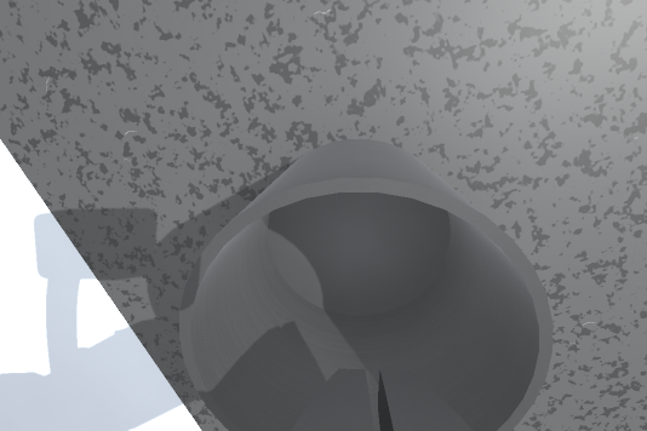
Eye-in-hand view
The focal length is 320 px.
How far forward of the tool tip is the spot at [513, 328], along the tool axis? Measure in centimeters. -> roughly 0.5 centimetres
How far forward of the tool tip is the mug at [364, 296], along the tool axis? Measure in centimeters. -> roughly 7.1 centimetres
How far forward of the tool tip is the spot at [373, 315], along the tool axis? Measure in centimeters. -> roughly 7.0 centimetres
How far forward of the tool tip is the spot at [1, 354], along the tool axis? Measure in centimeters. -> roughly 9.0 centimetres
